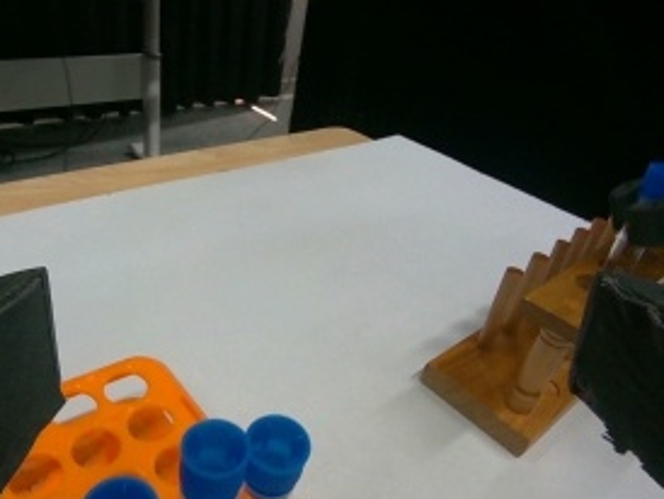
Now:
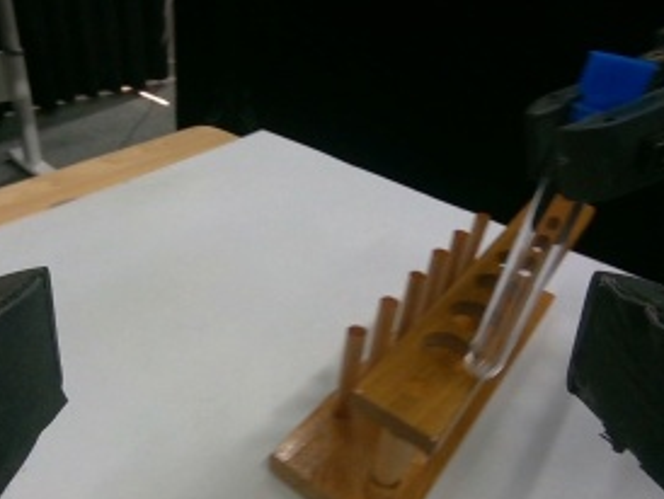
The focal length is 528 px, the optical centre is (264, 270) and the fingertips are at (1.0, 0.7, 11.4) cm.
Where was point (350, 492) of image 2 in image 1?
[494, 399]
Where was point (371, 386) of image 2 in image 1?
[538, 297]
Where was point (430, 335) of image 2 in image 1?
[581, 276]
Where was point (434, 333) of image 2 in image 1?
[585, 274]
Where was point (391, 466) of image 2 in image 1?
[535, 377]
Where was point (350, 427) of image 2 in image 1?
[492, 357]
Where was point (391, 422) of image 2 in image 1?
[554, 323]
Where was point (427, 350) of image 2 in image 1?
[579, 284]
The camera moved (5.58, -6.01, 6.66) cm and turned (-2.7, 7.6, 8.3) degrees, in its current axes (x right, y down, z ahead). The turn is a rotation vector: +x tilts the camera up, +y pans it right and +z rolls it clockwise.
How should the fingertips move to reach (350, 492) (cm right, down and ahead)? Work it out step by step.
Match in image 1: (494, 399)
Lens distortion: small
Corrected for the turn = (494, 399) rotated by (2.7, -7.6, -8.3) degrees = (427, 340)
Shift in y = 340 - 492 = -152 px
Pixels from centre = 340 - 270 = 70 px
Depth = (focal length * move down - pixels from centre * move ahead) / shift = (528 * (-6.01) - 70 * 6.66) / (-152) = (-3173.28 - 466.2) / (-152) = -3639.48 / (-152) = 23.9 cm
Right of the camera ≈ 3.9 cm
Down from the camera ≈ 10.2 cm
Offset = (right, down, depth) - fingertips = (3.9, 10.2, 23.9) - (1.0, 0.7, 11.4) = (2.9, 9.5, 12.5) cm
Between the fingers? no
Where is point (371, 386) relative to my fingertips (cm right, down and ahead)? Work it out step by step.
Match in image 1: (538, 297)
Lens distortion: small
Corrected for the turn = (538, 297) rotated by (2.7, -7.6, -8.3) degrees = (454, 239)
Shift in y = 239 - 386 = -147 px
Pixels from centre = 239 - 270 = -31 px
Depth = (focal length * move down - pixels from centre * move ahead) / shift = (528 * (-6.01) - (-31) * 6.66) / (-147) = (-3173.28 - (-206.46)) / (-147) = -2966.82 / (-147) = 20.2 cm
Right of the camera = (x - centre x) * depth / focal length = (371 - 264) * 20.2 / 528 = 4.1 cm
Down from the camera = (y - centre y) * depth / focal length = (386 - 270) * 20.2 / 528 = 4.4 cm
Offset = (right, down, depth) - fingertips = (4.1, 4.4, 20.2) - (1.0, 0.7, 11.4) = (3.1, 3.7, 8.8) cm
Between the fingers? no
